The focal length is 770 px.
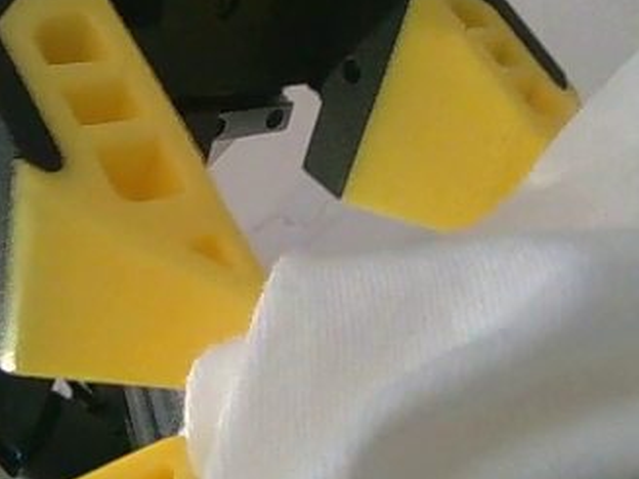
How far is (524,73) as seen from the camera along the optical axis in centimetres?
16.3

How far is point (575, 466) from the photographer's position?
0.068 meters

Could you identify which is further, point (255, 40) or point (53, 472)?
point (53, 472)

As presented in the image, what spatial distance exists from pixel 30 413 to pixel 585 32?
0.424 metres

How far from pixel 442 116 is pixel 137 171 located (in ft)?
0.283

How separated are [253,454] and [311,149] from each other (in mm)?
143

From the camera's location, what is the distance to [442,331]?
69mm

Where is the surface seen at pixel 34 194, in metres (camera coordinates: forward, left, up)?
(0.086, 0.033, 0.005)

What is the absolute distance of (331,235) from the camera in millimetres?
542

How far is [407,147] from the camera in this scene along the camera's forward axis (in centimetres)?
17.7

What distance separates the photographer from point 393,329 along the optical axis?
0.069 metres

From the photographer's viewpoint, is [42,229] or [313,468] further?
[42,229]

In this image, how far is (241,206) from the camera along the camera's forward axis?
65.0 cm

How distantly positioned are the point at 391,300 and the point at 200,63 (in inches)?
4.30

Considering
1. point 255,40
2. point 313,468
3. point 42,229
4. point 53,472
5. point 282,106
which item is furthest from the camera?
point 53,472

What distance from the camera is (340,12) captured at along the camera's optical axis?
7.19 inches

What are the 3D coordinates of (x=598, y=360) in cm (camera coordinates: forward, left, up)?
(7.1, -2.4, -1.0)

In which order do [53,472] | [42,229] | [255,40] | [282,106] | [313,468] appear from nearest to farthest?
1. [313,468]
2. [42,229]
3. [255,40]
4. [282,106]
5. [53,472]

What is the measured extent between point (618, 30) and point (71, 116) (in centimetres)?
44.9

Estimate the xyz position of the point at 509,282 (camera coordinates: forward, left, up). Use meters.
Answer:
(0.070, -0.016, -0.004)

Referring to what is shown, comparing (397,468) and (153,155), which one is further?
(153,155)

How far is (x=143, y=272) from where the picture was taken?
3.56 inches
